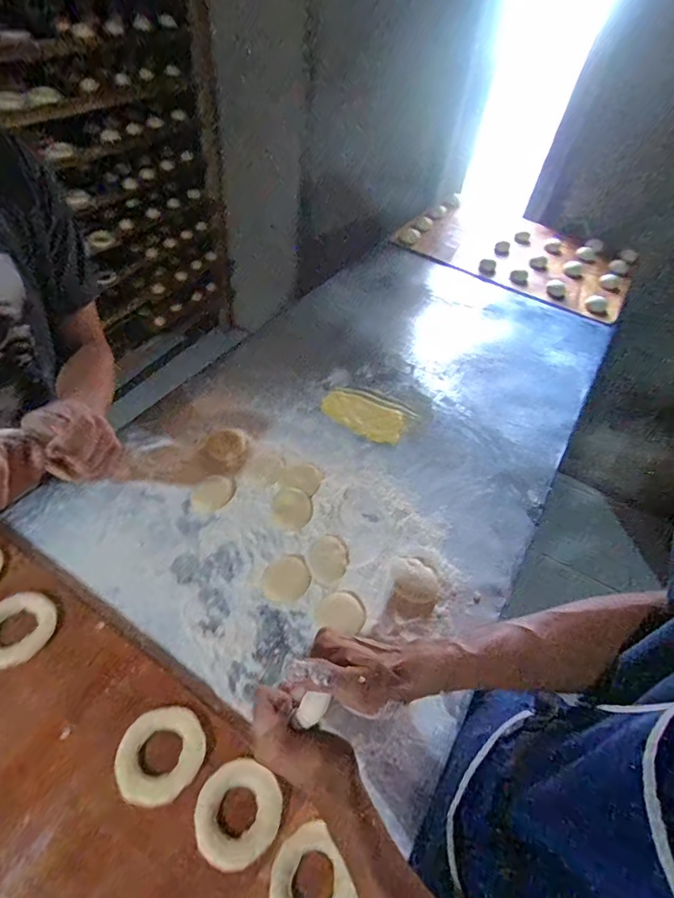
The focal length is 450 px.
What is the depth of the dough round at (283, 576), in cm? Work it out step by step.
Opposite edges: (261, 580), (311, 580)
True size ≈ 6.4 cm
Apparent size = 311 − 261 = 50 px
Depth = focal length × true size / apparent size = 450 × 6.4 / 50 = 57.6 cm
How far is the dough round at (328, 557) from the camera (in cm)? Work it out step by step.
Opposite edges: (328, 535), (328, 585)
True size ≈ 6.8 cm
Apparent size = 585 − 535 = 50 px
Depth = focal length × true size / apparent size = 450 × 6.8 / 50 = 61.2 cm
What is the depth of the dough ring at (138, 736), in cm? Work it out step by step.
Opposite edges: (160, 707), (160, 807)
True size ≈ 9.5 cm
Apparent size = 807 − 707 = 100 px
Depth = focal length × true size / apparent size = 450 × 9.5 / 100 = 42.8 cm
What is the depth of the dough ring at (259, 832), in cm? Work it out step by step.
Opposite edges: (239, 758), (239, 871)
True size ≈ 10.4 cm
Apparent size = 871 − 758 = 113 px
Depth = focal length × true size / apparent size = 450 × 10.4 / 113 = 41.4 cm
